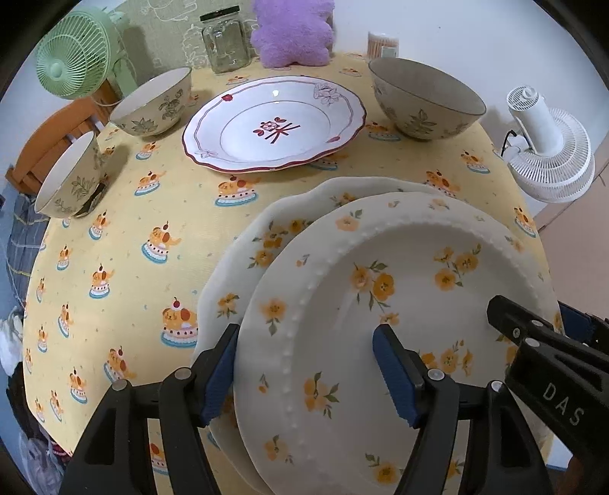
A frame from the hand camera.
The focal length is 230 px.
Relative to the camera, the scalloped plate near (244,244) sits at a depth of 13 cm.
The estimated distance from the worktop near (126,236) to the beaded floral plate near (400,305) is 24 cm.
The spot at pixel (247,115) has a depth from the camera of 22 cm.
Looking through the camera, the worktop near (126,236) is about 18 cm away.
